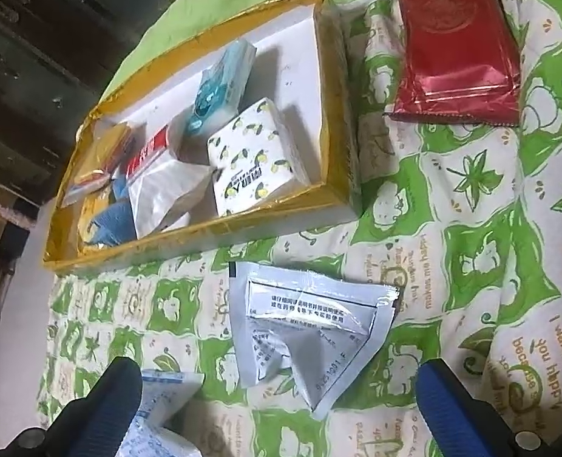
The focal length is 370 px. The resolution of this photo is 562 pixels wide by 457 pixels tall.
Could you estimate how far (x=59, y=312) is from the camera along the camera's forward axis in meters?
0.339

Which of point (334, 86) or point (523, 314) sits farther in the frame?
point (334, 86)

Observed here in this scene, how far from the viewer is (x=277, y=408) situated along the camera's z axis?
0.550 feet

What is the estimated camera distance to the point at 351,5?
265mm

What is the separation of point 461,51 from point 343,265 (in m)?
0.134

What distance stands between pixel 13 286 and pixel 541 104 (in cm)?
283.5

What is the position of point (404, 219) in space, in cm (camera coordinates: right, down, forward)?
(5.9, -0.5, 17.3)

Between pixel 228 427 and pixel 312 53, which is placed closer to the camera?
pixel 228 427

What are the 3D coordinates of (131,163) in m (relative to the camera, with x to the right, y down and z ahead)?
(-0.111, -0.050, 0.260)

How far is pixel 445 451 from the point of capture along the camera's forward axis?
79 millimetres

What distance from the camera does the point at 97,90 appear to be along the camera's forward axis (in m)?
1.337

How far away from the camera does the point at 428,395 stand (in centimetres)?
9.7

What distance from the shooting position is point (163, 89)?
1.145ft

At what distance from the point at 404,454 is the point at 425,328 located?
5.4 centimetres

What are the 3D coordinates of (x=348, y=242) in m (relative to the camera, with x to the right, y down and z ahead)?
(0.034, 0.007, 0.186)

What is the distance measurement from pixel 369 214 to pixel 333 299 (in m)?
0.048

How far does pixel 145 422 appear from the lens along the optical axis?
0.166 meters

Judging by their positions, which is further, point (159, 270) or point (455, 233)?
point (159, 270)

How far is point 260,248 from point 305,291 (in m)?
0.051

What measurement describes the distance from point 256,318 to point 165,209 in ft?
0.309

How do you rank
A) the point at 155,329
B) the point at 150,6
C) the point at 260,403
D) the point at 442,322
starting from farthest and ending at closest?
the point at 150,6 > the point at 155,329 > the point at 260,403 > the point at 442,322

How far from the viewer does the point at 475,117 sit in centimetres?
16.2

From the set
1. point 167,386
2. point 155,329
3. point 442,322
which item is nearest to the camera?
point 442,322
